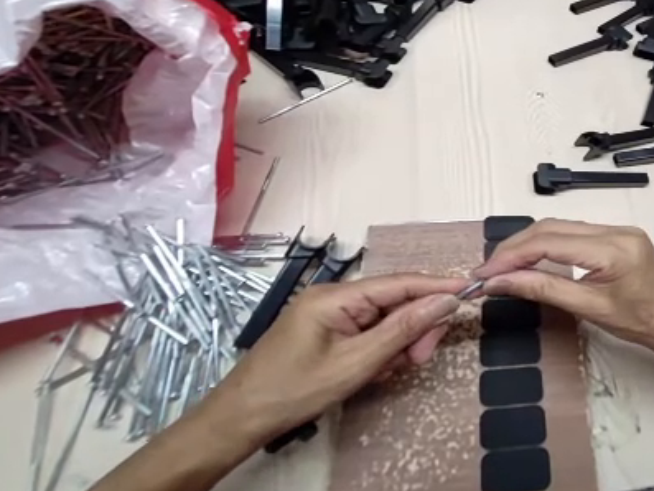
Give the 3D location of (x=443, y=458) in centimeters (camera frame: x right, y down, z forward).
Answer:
(7.1, 16.2, 36.5)

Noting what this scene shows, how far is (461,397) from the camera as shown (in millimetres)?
373

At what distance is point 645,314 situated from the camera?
0.247 metres

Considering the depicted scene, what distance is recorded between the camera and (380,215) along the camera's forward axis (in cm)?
45.0

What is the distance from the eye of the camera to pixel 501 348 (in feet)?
1.233

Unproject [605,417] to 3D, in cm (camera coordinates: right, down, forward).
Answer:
(17.7, 15.5, 36.3)

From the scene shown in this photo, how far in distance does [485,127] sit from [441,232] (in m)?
0.139

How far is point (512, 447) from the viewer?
0.355 m

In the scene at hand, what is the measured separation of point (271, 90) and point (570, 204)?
300mm

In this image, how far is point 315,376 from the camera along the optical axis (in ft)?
0.925

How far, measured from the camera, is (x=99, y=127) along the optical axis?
0.509 meters

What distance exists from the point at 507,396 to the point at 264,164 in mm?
295

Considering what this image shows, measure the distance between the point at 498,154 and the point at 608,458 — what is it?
29.4 centimetres

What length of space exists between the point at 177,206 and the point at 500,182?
9.13 inches

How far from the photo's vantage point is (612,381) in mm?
367

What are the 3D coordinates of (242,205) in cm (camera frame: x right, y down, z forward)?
(-6.1, -4.3, 47.4)

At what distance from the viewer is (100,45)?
1.640 ft
